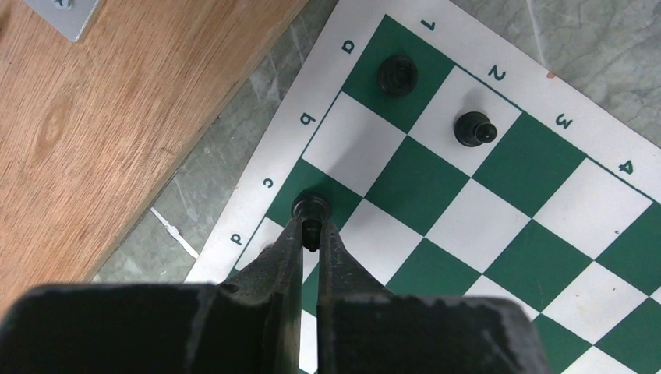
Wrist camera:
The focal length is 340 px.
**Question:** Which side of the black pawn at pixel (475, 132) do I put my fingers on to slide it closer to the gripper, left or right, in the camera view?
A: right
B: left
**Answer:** A

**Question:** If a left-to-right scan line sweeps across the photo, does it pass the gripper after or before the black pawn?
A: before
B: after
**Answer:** A

